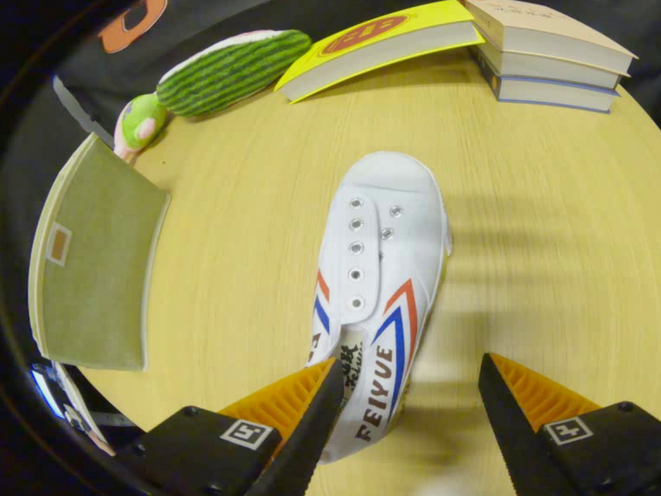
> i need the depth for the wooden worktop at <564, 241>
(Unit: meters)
The depth of the wooden worktop at <564, 241> is 0.162 meters.
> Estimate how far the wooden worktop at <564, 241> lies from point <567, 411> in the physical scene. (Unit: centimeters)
The vector from point <567, 411> to the wooden worktop at <564, 241> has a length of 16.7 centimeters.
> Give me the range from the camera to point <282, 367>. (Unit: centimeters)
From where the picture was taken, point <282, 367> is about 21.0 centimeters away.
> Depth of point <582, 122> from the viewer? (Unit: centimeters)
Point <582, 122> appears at a camera distance of 18.9 centimeters.
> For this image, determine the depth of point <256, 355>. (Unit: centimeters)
Point <256, 355> lies at roughly 22.0 centimeters from the camera.
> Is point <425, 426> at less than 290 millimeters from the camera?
Yes.
